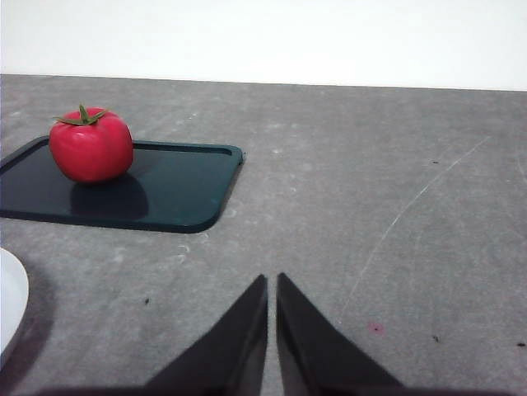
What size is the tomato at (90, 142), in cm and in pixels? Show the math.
Actual span: about 8.0 cm
Edges: (90, 107), (90, 182)
Span in pixels = 182 - 107 = 75 px
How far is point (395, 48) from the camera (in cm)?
64.1
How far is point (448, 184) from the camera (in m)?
0.396
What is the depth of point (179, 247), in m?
0.313
